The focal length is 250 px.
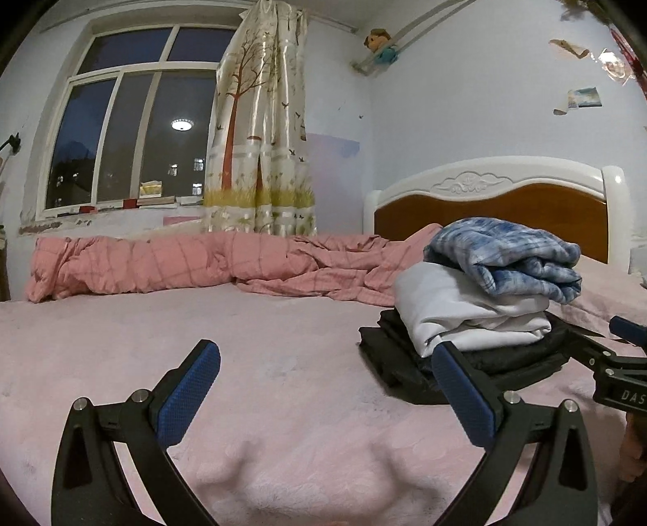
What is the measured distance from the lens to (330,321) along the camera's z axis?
0.56 meters

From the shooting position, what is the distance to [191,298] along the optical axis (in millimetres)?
721

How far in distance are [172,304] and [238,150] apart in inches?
31.06

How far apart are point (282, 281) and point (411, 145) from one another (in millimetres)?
1108

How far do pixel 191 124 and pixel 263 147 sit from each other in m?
0.58

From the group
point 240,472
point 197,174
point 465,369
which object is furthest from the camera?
point 197,174

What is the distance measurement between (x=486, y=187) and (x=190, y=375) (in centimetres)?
117.1

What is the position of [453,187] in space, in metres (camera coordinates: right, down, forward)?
(0.618, -0.363, 1.049)

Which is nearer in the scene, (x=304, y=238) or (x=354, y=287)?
(x=354, y=287)

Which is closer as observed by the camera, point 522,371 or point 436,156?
point 522,371

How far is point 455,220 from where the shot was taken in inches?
40.93

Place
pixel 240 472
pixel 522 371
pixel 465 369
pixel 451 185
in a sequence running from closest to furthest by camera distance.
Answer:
pixel 465 369, pixel 240 472, pixel 522 371, pixel 451 185

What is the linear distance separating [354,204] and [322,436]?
1508 millimetres

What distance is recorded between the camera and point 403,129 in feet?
4.41

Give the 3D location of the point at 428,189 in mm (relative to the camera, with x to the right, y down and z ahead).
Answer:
(540, -380, 1186)

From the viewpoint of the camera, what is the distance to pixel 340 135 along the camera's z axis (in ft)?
4.95

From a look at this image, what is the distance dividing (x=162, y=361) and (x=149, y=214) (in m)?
1.00

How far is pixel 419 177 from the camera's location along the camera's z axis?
48.69 inches

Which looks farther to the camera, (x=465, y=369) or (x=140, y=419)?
(x=465, y=369)

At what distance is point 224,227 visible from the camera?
43.73 inches

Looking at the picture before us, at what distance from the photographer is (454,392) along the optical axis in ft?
0.27

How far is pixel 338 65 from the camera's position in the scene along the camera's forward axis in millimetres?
1464

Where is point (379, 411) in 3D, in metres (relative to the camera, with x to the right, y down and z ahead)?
(0.063, 0.166, 0.243)
